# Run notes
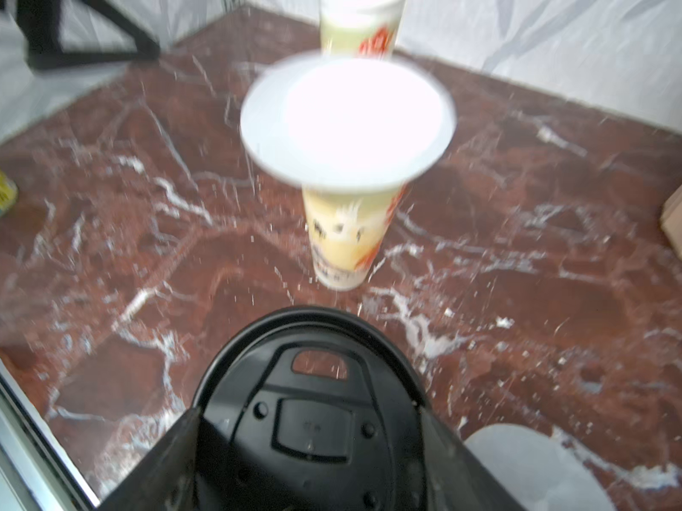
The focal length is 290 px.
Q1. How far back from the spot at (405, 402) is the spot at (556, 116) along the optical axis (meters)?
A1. Roughly 0.374 m.

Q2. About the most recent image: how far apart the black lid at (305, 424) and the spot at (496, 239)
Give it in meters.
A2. Roughly 0.324 m.

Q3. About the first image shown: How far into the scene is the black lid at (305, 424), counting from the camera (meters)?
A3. Roughly 0.086 m.

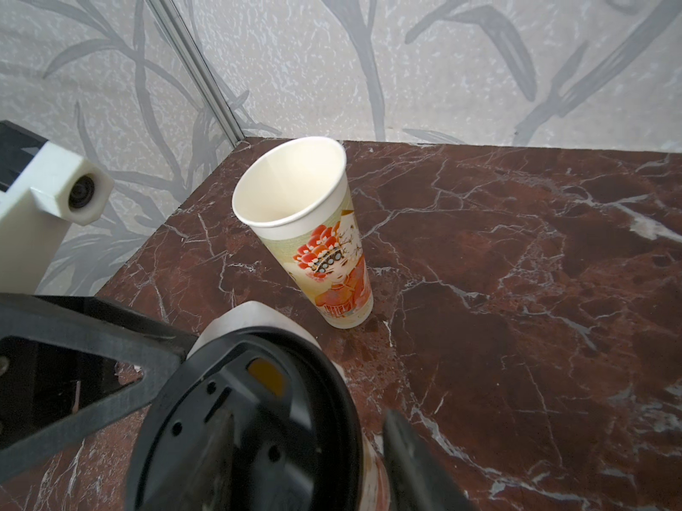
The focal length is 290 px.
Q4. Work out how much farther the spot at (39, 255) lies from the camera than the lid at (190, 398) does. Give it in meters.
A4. Roughly 0.029 m.

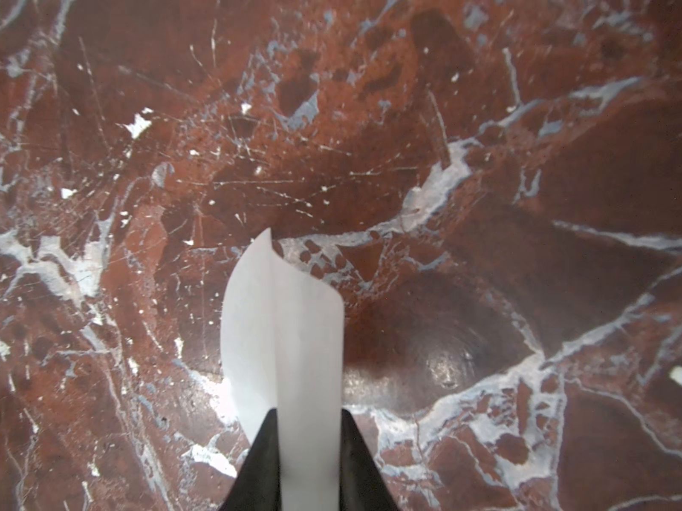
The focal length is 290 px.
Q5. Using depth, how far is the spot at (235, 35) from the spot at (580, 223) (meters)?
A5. Roughly 0.155 m.

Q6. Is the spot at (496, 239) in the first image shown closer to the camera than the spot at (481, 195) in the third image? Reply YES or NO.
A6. NO.

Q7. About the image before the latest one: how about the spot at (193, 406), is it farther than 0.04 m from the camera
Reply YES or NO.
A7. YES.

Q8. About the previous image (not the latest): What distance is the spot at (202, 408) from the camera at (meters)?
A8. Roughly 0.099 m.

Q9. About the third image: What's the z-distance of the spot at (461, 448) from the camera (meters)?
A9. Roughly 0.135 m.

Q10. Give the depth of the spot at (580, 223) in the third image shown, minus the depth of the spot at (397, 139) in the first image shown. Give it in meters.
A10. -0.039 m.

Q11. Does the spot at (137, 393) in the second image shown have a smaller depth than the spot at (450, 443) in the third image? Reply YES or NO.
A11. YES.

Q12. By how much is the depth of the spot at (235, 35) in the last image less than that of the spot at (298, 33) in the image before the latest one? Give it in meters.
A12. 0.338 m.

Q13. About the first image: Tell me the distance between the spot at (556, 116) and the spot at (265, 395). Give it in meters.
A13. Roughly 0.557 m.

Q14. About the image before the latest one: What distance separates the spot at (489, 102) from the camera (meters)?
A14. Roughly 0.406 m.

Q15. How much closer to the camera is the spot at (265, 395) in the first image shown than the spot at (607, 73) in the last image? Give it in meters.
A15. 0.028 m.

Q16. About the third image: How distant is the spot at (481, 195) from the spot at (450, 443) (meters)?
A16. Roughly 0.101 m.

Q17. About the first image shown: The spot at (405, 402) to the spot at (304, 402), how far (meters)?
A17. Roughly 0.032 m.

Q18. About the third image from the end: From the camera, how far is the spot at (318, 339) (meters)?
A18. Roughly 0.099 m.

